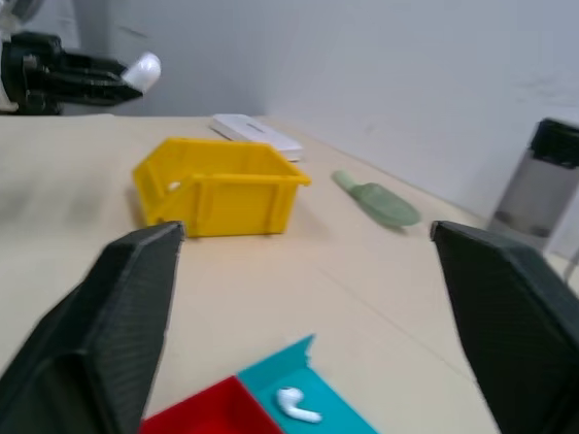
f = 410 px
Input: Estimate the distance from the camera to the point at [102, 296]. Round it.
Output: Approximately 6 centimetres.
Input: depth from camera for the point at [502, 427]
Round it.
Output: Approximately 7 centimetres.
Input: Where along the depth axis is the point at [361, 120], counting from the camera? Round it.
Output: Approximately 85 centimetres.
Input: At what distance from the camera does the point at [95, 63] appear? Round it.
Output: Approximately 35 centimetres.
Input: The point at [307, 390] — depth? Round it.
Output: Approximately 30 centimetres.
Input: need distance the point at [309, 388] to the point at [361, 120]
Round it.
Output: Approximately 66 centimetres.
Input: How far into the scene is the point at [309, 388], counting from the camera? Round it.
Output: Approximately 31 centimetres.
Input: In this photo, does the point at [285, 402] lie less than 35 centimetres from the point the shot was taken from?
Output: Yes.
